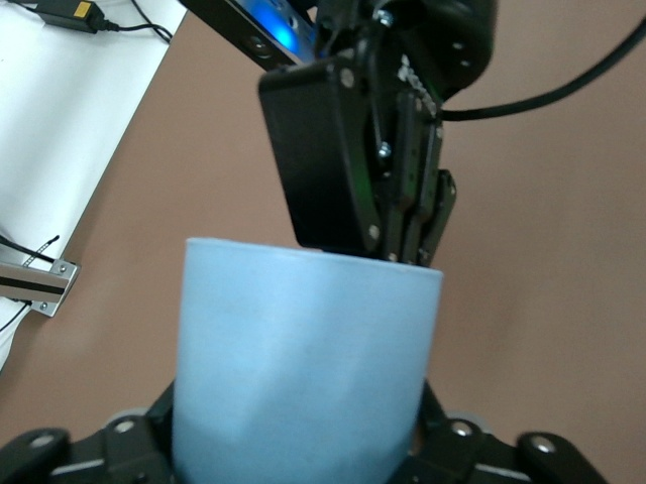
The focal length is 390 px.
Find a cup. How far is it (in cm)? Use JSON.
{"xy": [304, 348], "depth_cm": 8.9}
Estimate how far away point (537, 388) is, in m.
0.446
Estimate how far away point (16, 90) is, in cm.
67.2
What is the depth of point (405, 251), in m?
0.167
